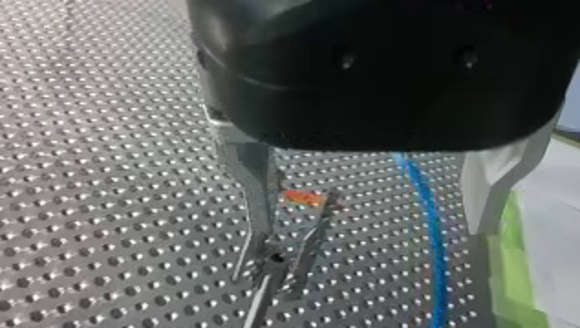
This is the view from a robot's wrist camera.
**Measure the surface at <132, 173> to the surface at <359, 325>, straight line.
Options: 382 mm | 223 mm | 653 mm**
223 mm

**Measure the surface at <407, 286> to the surface at <505, 294>, straight line.
Options: 215 mm | 100 mm**
100 mm

**Measure the surface at <99, 63> to the surface at <79, 151>, straight line.
Options: 104 mm | 164 mm**
164 mm

**Does the camera see the surface at <359, 325> from a shorter distance than the surface at <79, 151>?
Options: No | Yes**
Yes

**What's the camera's distance to the surface at <505, 294>?
Options: 476 mm | 4059 mm | 973 mm | 1987 mm**
476 mm

**Assess if the surface at <132, 173> is at a larger distance from the camera than the surface at <121, 87>.
Options: No | Yes**
No

